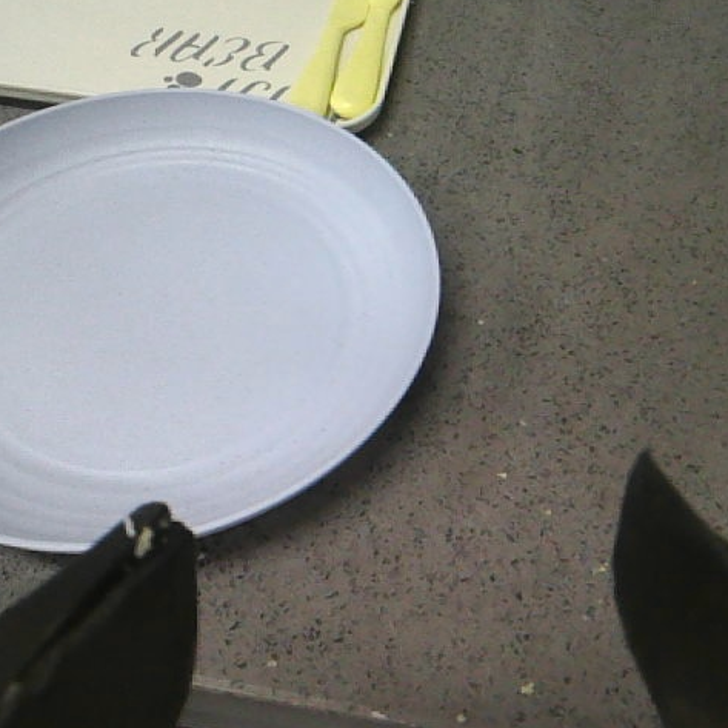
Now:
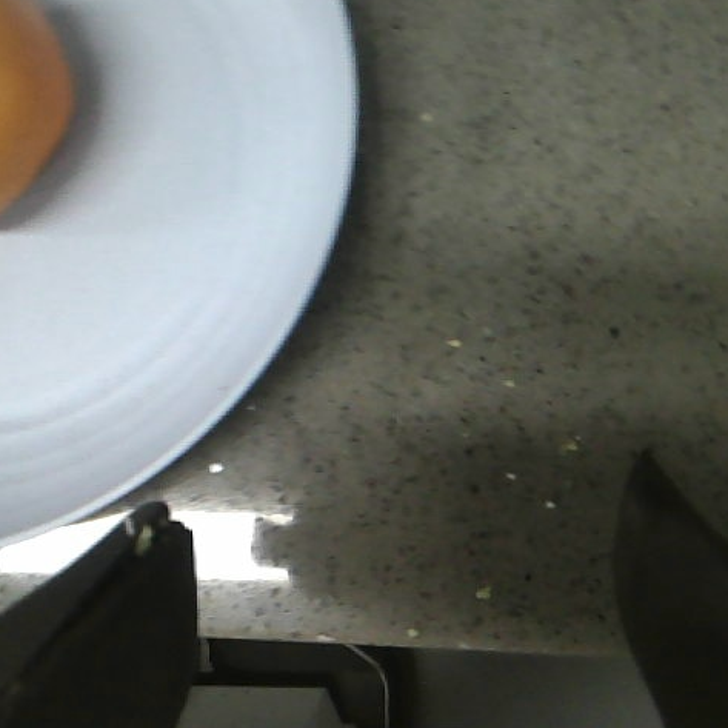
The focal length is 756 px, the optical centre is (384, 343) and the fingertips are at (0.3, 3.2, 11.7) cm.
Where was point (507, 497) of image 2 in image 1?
[548, 607]
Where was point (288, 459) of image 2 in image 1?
[360, 550]
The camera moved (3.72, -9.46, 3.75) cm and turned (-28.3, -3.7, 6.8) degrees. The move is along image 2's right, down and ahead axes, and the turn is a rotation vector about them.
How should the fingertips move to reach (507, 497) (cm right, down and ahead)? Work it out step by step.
Same point in image 1: (548, 607)
Lens distortion: small
Without the rotation = (548, 607) rotated by (28.3, 3.7, -6.8) degrees = (601, 201)
Disparity in y = 201 - 497 = -296 px
Pixels from centre = 201 - 343 = -142 px
Depth = (focal length * move down - pixels from centre * move ahead) / disparity = (756 * (-9.46) - (-142) * 3.75) / (-296) = (-7151.76 - (-532.5)) / (-296) = -6619.26 / (-296) = 22.4 cm
Right of the camera = (x - centre x) * depth / focal length = (507 - 384) * 22.4 / 756 = 3.6 cm
Down from the camera = (y - centre y) * depth / focal length = (497 - 343) * 22.4 / 756 = 4.6 cm
Offset = (right, down, depth) - fingertips = (3.6, 4.6, 22.4) - (0.3, 3.2, 11.7) = (3.3, 1.4, 10.7) cm
Between the fingers? no
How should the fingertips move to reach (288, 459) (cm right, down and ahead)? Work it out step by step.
Same point in image 1: (360, 550)
Lens distortion: small
Without the rotation = (360, 550) rotated by (28.3, 3.7, -6.8) degrees = (412, 168)
Disparity in y = 168 - 459 = -291 px
Pixels from centre = 168 - 343 = -175 px
Depth = (focal length * move down - pixels from centre * move ahead) / disparity = (756 * (-9.46) - (-175) * 3.75) / (-291) = (-7151.76 - (-656.25)) / (-291) = -6495.51 / (-291) = 22.3 cm
Right of the camera = (x - centre x) * depth / focal length = (288 - 384) * 22.3 / 756 = -2.8 cm
Down from the camera = (y - centre y) * depth / focal length = (459 - 343) * 22.3 / 756 = 3.4 cm
Offset = (right, down, depth) - fingertips = (-2.8, 3.4, 22.3) - (0.3, 3.2, 11.7) = (-3.1, 0.2, 10.6) cm
Between the fingers? no
